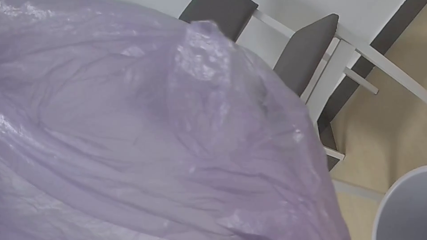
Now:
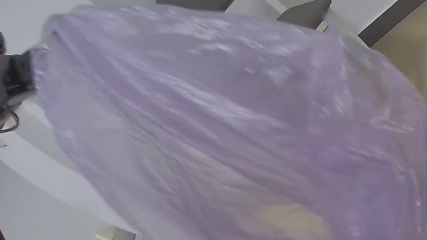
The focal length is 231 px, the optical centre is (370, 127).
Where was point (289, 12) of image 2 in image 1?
[296, 35]
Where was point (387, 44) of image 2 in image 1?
[401, 48]
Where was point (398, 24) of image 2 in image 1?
[407, 27]
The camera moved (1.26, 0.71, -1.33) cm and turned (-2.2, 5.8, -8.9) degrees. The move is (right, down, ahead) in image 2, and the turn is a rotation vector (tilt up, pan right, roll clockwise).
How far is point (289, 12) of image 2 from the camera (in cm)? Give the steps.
In image 1: (296, 35)
Lens distortion: too large to triangulate
Depth ≈ 62.5 cm
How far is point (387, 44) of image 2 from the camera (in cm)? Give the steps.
In image 1: (401, 48)
Lens distortion: small
With the camera's turn undone = (401, 48) rotated by (2.2, -5.8, 8.9) degrees = (390, 43)
Disparity in x = 390 - 387 = 3 px, too small to triangulate
Depth ≈ 102.8 cm
